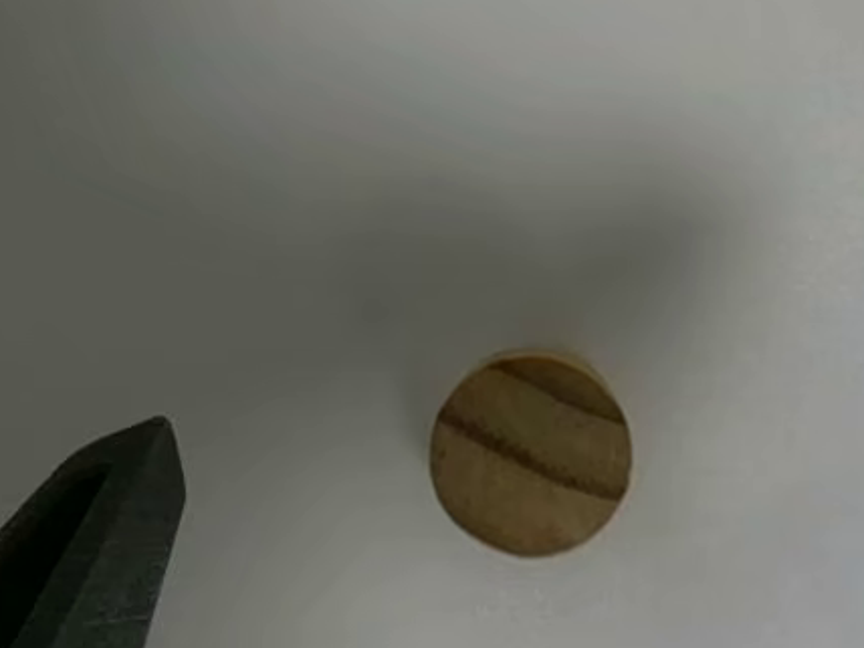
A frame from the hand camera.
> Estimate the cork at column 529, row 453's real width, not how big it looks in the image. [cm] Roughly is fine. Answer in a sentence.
My estimate is 3 centimeters.
